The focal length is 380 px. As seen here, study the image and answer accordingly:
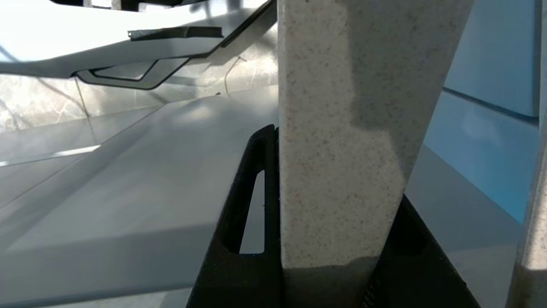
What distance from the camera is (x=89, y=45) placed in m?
0.639

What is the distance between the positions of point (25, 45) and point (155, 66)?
0.214m

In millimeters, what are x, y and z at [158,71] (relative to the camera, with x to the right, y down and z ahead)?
(-214, -153, 703)

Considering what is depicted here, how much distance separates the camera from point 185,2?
24.88 inches

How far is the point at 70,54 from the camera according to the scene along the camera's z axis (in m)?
0.643

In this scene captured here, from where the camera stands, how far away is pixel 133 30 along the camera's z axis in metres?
0.633

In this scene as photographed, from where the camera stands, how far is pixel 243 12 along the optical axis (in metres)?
0.645

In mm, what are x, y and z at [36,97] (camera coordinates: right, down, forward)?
(-575, -138, 912)

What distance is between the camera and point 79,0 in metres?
0.679

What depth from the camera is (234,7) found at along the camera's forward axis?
0.641m

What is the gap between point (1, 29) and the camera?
0.628 m

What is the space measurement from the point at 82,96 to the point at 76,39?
0.309 meters

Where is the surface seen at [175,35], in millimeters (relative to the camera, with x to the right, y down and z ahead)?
(-165, -199, 638)

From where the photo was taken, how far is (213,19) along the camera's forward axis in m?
0.640
